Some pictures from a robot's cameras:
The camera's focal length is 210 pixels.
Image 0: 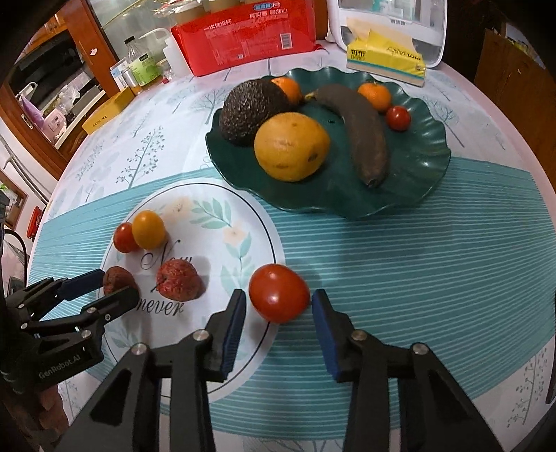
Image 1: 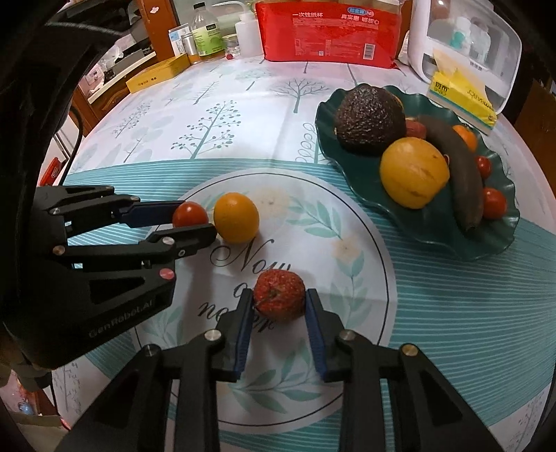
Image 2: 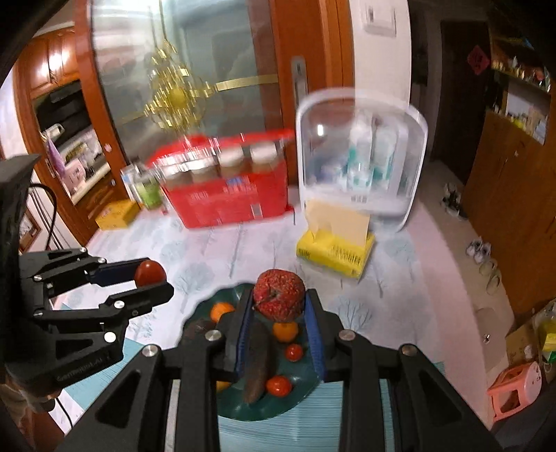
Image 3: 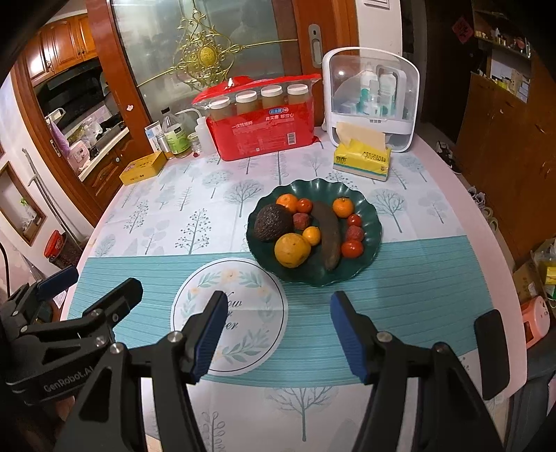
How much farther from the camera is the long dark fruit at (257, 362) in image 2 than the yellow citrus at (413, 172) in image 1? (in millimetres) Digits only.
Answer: 154
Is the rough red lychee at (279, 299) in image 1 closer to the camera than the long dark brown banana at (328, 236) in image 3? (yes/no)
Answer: Yes
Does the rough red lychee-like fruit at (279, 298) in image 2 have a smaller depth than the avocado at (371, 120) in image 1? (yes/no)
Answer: Yes
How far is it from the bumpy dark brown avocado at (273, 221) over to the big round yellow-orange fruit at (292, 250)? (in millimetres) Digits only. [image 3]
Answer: 63
